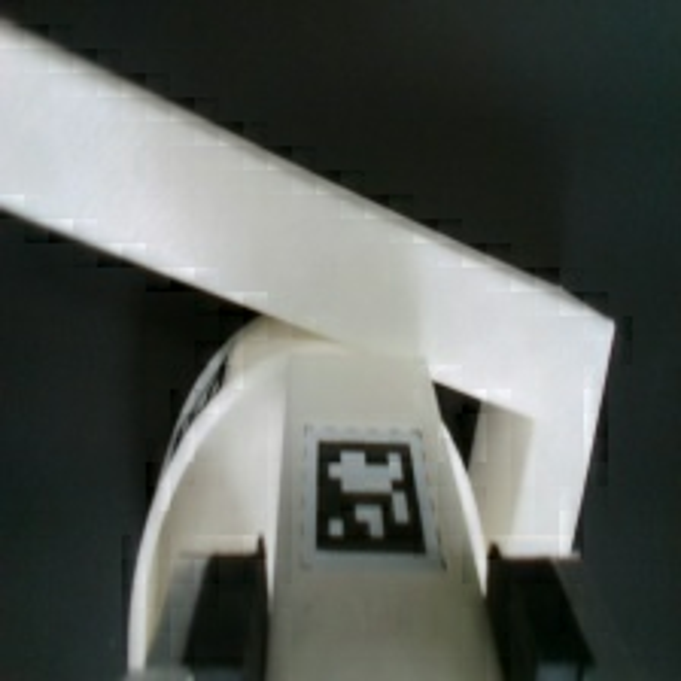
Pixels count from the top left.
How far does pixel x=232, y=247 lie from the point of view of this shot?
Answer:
5 inches
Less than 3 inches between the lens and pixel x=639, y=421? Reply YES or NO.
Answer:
NO
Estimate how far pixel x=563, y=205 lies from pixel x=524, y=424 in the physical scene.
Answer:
2 inches
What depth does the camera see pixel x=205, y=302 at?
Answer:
6 inches
